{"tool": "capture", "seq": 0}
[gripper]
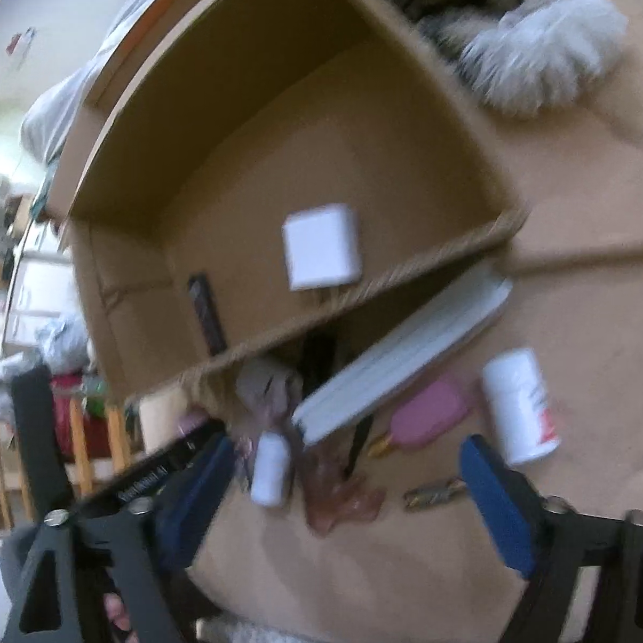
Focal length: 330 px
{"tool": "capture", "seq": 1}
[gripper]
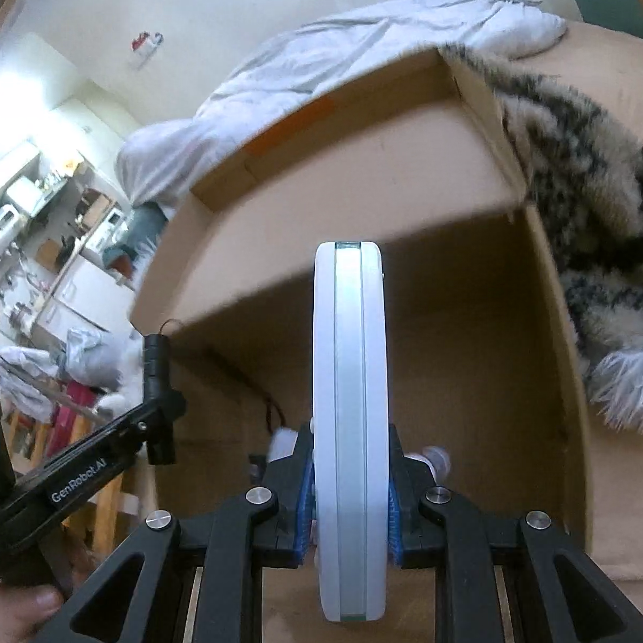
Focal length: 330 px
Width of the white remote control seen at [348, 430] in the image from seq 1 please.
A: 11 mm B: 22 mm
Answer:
B: 22 mm
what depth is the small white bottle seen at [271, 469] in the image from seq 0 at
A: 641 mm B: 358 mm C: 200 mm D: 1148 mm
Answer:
C: 200 mm
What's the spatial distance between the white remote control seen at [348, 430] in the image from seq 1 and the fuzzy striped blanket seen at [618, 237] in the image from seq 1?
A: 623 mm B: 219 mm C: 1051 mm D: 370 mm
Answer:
B: 219 mm
